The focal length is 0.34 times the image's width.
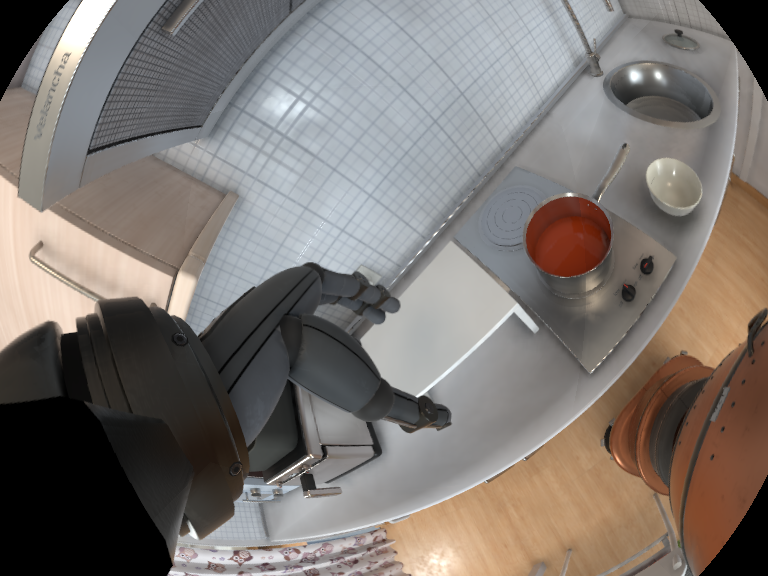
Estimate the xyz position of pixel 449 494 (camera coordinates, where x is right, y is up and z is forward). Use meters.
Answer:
(0.140, -0.442, 0.414)

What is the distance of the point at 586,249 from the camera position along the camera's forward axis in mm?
385

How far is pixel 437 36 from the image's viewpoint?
0.40 m

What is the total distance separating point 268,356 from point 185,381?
28mm

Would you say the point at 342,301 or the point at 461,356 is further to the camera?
the point at 461,356

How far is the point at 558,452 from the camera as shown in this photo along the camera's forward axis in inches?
33.39

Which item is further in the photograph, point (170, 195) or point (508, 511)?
point (508, 511)

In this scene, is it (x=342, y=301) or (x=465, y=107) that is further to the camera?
(x=465, y=107)

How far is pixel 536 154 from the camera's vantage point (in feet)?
1.89

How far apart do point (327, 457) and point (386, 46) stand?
3.024 feet

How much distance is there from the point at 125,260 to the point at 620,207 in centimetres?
84.5

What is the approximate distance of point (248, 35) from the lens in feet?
0.66

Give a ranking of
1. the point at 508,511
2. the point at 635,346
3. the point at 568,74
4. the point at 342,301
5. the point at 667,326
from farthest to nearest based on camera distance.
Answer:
the point at 508,511 > the point at 667,326 > the point at 568,74 > the point at 635,346 > the point at 342,301

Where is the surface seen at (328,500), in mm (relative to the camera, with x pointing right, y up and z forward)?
(-182, -698, 629)

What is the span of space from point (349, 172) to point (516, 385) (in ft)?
1.95

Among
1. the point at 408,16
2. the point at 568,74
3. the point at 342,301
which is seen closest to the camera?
the point at 342,301

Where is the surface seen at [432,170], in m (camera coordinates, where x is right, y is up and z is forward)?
(0.130, 0.315, 0.633)

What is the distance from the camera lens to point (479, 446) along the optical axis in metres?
0.43

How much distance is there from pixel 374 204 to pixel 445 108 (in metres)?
0.32

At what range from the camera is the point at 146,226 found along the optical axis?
24.1cm

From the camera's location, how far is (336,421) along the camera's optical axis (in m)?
0.56

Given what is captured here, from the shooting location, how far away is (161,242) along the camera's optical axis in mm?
249

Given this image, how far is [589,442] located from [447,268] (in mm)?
1152
